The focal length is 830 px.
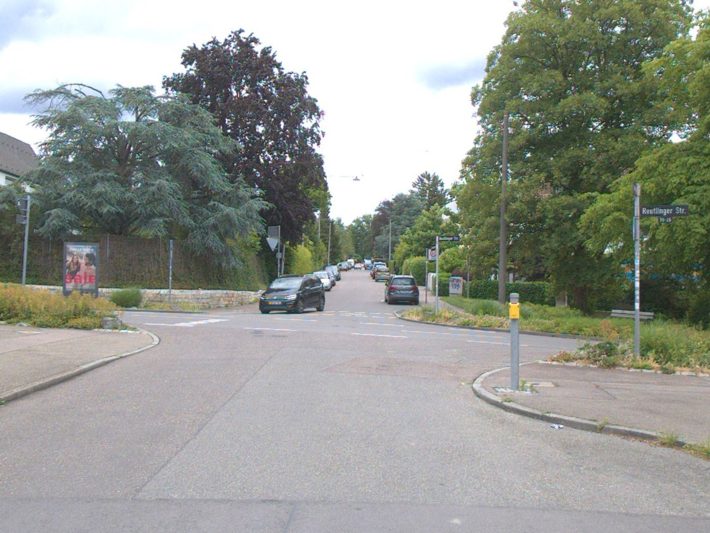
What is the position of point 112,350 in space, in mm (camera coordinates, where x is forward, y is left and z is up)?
(15898, 4655, -1541)

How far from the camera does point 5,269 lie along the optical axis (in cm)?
3696

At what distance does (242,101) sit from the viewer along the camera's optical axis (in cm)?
5870

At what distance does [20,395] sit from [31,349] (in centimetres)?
525

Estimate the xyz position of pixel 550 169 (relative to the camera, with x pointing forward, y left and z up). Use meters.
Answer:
(39.34, -9.23, 4.38)

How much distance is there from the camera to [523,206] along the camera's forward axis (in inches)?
1503

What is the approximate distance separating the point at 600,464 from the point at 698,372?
8.69 meters

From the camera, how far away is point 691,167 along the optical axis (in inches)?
1119

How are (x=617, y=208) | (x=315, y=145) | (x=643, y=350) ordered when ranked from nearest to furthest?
(x=643, y=350), (x=617, y=208), (x=315, y=145)

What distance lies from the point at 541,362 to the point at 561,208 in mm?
23247

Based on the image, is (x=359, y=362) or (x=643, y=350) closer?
(x=359, y=362)

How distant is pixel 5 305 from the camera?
21423mm

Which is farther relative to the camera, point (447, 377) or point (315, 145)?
point (315, 145)

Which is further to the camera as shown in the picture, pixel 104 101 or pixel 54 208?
pixel 104 101

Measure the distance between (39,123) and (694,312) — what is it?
3076 centimetres

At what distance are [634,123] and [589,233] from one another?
234 inches

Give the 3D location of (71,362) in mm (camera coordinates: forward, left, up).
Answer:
(13291, 4557, -1470)

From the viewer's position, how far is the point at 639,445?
7.64 m

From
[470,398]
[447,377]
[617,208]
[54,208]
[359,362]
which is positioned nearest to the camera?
[470,398]

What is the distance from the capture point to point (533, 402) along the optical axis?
376 inches

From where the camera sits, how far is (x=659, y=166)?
29960 mm

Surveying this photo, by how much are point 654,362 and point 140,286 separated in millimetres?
28100

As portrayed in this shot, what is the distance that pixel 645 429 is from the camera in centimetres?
811
